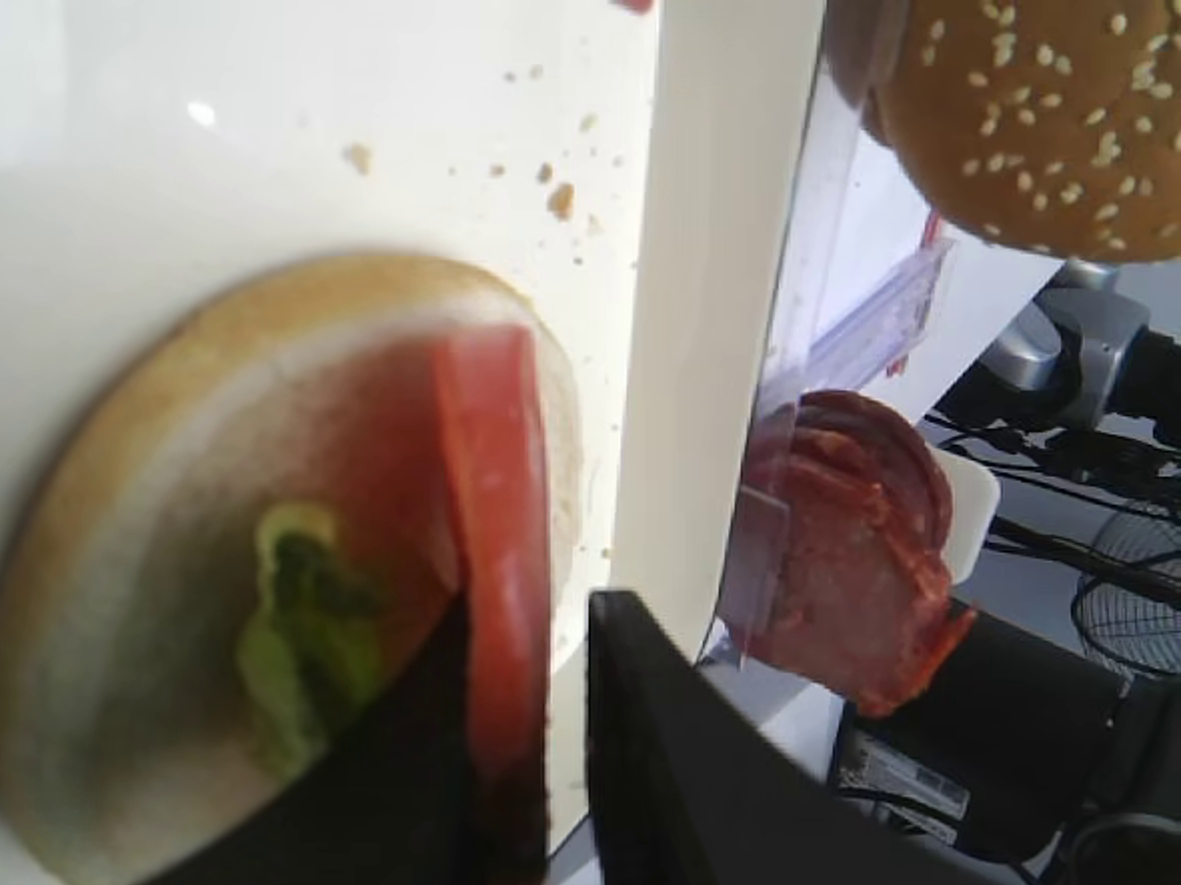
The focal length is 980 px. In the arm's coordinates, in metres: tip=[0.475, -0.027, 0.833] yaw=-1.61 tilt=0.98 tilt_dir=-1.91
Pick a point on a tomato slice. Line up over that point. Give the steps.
Tomato slice: at (495, 543)
Spot straight below the gripper: (322, 538)
Error right in the image ≈ -0.011 m, ignoring height (the point only appears right of the landing spot because of the viewpoint)
Error up in the image ≈ 0.028 m
Image right, in the arm's axes = (cos(yaw), sin(yaw)) = (cos(-1.61), sin(-1.61)) = (-0.039, -0.999)
Image up, in the arm's axes = (-sin(yaw), cos(yaw)) = (0.999, -0.039)
Move = error right * image right + error up * image up = -0.011 * (-0.039, -0.999) + 0.028 * (0.999, -0.039) = (0.028, 0.010) m
New position = tip + move = (0.475, -0.027) + (0.028, 0.010) = (0.503, -0.017) m
Distance to move = sqrt(0.028^2 + 0.010^2) = 0.030 m
Lined up already (within 0.02 m)? 0.030 >= 0.02, so no
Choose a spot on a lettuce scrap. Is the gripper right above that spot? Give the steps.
Lettuce scrap: at (311, 641)
Spot straight below the gripper: (322, 538)
Error right in the image ≈ -0.018 m
Error up in the image ≈ 0.005 m, ignoring height (the point only appears below the landing spot because of the viewpoint)
Image right, in the arm's axes = (cos(yaw), sin(yaw)) = (cos(-1.61), sin(-1.61)) = (-0.039, -0.999)
Image up, in the arm's axes = (-sin(yaw), cos(yaw)) = (0.999, -0.039)
Move = error right * image right + error up * image up = -0.018 * (-0.039, -0.999) + 0.005 * (0.999, -0.039) = (0.006, 0.018) m
New position = tip + move = (0.475, -0.027) + (0.006, 0.018) = (0.481, -0.009) m
Distance to move = sqrt(0.006^2 + 0.018^2) = 0.019 m
Lined up (within 0.02 m)? 0.019 < 0.02, so yes
